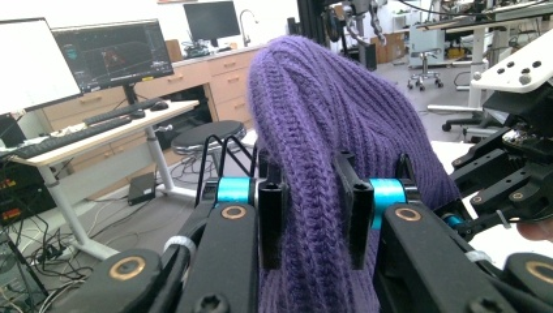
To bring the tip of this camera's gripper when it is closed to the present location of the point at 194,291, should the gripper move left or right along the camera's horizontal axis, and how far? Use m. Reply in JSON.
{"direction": "left", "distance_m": 0.024}

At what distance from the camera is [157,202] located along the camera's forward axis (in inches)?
75.70

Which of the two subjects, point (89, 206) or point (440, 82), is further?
point (440, 82)

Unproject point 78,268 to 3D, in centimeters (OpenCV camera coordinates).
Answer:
(-98.9, 56.8, 140.6)

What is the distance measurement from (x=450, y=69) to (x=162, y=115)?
12.674 feet

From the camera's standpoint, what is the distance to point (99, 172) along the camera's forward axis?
5.158 feet

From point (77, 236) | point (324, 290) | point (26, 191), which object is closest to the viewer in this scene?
point (324, 290)

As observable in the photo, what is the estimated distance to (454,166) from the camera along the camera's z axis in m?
0.239

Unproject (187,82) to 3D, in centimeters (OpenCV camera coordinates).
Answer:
(-77.3, -63.3, 246.6)

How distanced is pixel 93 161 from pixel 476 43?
9.978 ft

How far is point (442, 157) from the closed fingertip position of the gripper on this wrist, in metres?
0.503

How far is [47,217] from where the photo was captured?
202.6 centimetres

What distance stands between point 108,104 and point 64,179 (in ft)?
2.874

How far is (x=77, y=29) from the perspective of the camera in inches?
55.08

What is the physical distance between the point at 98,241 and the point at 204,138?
3.454 feet

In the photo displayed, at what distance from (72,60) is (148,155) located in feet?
2.105

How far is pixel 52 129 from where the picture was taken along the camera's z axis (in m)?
1.917

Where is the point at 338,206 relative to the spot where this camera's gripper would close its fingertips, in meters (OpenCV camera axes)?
(0.008, 0.009, -0.029)

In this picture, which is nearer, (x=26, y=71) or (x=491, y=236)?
(x=491, y=236)

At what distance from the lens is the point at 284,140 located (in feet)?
0.286

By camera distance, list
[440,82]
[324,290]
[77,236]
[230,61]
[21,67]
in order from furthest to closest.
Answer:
[440,82], [230,61], [77,236], [21,67], [324,290]

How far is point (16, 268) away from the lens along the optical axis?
1163 millimetres

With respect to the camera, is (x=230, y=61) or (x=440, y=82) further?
(x=440, y=82)

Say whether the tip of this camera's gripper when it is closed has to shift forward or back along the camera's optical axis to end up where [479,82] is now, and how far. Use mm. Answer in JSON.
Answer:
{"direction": "forward", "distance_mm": 87}

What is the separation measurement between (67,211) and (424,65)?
3.695 metres

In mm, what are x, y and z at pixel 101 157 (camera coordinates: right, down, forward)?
(-1317, 15, 2118)

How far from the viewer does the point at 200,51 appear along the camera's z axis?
2.672m
